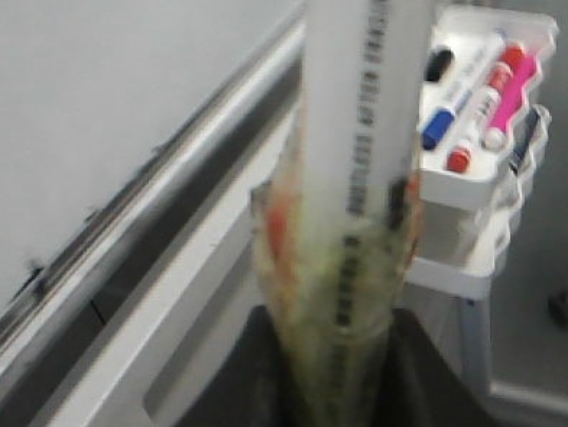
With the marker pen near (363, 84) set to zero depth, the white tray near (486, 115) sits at 39.1 centimetres.
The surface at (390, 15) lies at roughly 6.7 centimetres from the camera.
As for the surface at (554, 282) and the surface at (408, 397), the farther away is the surface at (554, 282).
